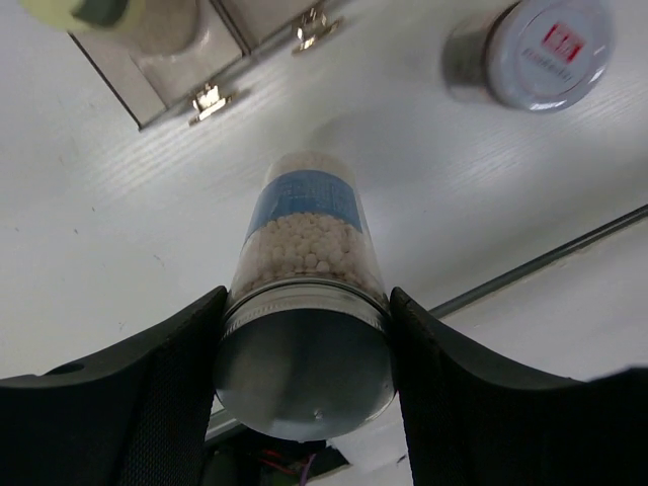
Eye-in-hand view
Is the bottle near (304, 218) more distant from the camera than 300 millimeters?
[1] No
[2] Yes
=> [1] No
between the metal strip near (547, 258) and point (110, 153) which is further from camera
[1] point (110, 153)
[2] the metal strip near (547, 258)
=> [2] the metal strip near (547, 258)
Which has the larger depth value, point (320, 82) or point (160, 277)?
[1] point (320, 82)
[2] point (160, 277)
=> [2] point (160, 277)
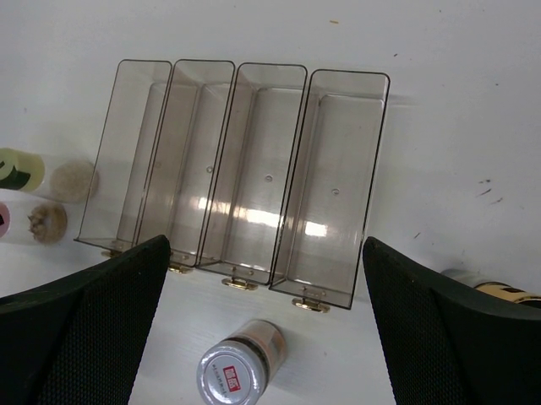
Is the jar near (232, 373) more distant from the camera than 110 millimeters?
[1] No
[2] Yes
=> [2] Yes
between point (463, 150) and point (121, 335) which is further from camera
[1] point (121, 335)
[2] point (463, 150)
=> [2] point (463, 150)
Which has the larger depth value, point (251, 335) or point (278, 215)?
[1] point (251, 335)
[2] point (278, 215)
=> [2] point (278, 215)
